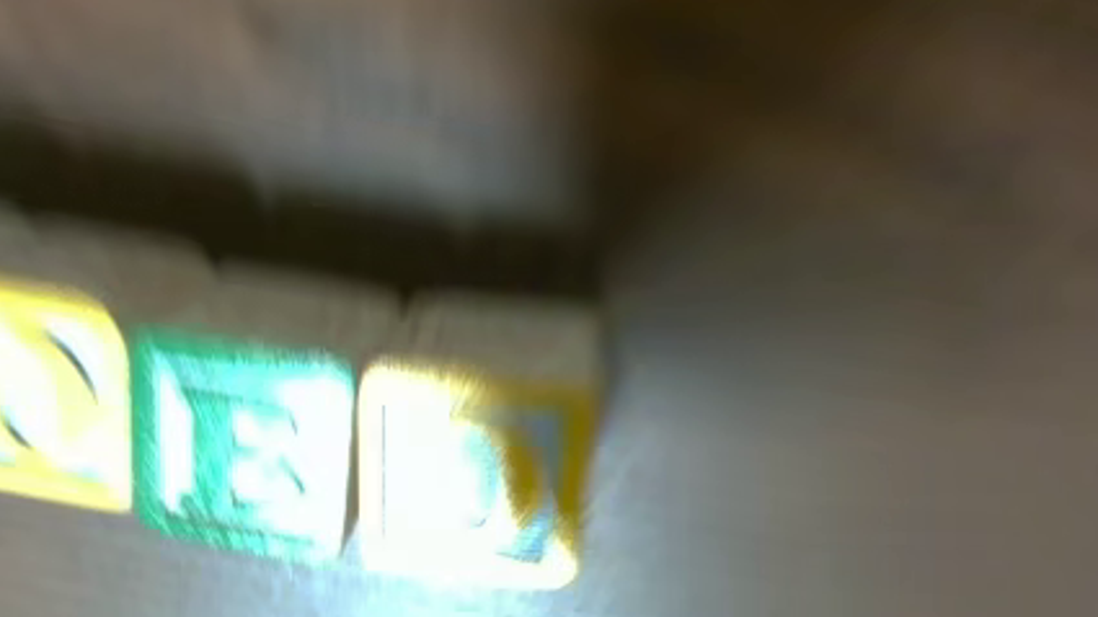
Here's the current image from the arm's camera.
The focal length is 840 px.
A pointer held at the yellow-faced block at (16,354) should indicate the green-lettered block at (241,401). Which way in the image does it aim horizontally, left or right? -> right
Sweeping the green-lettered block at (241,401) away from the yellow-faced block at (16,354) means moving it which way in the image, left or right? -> right
